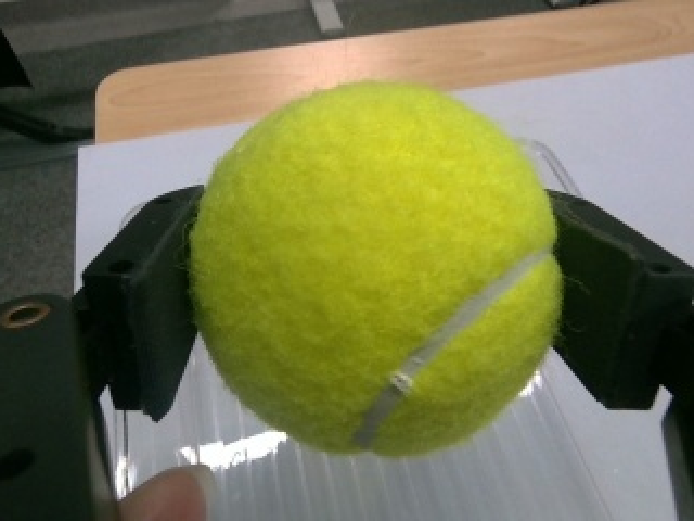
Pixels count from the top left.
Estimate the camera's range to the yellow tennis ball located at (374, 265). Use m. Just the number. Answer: 0.069
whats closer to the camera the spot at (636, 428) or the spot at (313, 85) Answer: spot at (636, 428)
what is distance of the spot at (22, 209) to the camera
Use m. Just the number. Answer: 1.051
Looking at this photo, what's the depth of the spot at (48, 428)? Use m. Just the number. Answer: 0.054
